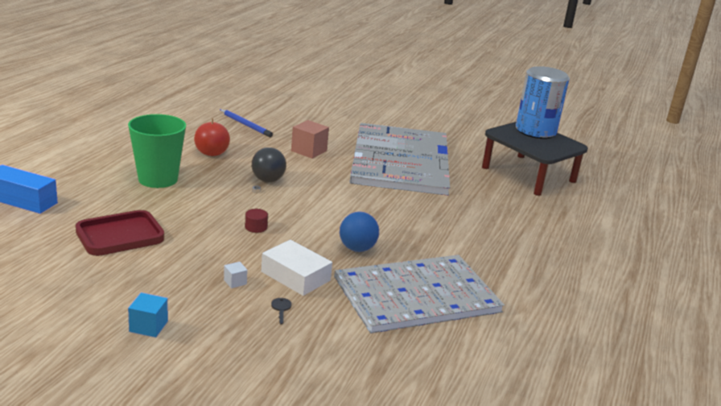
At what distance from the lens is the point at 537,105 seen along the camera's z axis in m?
1.39

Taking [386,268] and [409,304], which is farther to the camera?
[386,268]

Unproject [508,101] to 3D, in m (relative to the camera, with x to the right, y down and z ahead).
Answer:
(0.328, -0.225, 1.793)

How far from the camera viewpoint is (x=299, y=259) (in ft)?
3.48

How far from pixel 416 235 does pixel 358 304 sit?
0.744ft

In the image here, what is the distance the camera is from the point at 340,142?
1490 mm

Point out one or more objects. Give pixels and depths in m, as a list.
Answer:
- book [416,292]: 1.049 m
- key [281,307]: 1.005 m
- cylinder [256,221]: 1.157 m
- ball [359,231]: 1.114 m

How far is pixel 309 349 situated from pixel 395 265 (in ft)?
0.70

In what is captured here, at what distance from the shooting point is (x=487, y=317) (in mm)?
1035

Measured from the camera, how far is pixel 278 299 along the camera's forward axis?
1.02 meters

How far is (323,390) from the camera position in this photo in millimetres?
881

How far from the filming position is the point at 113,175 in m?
1.28

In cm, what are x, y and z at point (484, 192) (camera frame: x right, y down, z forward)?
(20.8, -1.8, 136.5)

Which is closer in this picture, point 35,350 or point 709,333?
point 35,350

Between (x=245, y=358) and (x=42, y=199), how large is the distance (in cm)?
43.7

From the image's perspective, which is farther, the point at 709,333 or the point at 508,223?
the point at 508,223

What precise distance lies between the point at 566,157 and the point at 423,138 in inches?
10.84

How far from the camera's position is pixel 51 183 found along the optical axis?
115.9 cm
